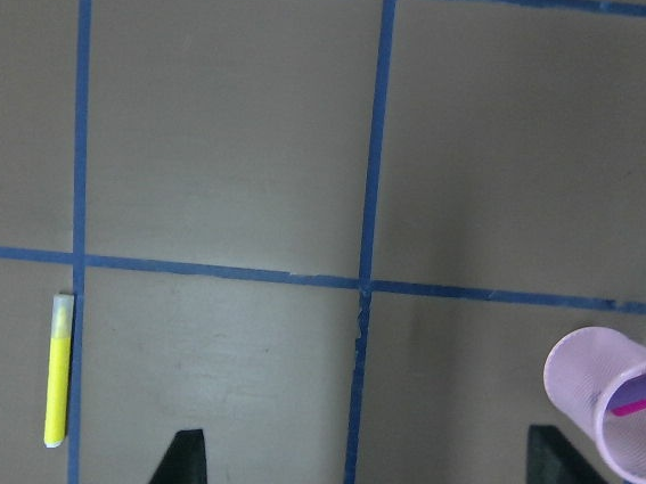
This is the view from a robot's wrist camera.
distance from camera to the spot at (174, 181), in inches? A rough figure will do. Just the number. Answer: 17
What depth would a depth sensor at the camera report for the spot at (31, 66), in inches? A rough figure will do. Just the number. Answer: 17
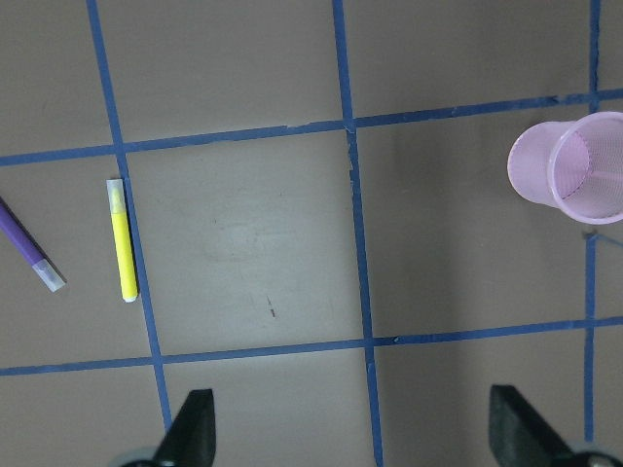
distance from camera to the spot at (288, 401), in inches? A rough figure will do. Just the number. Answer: 20
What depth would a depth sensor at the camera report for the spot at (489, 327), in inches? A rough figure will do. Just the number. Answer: 19
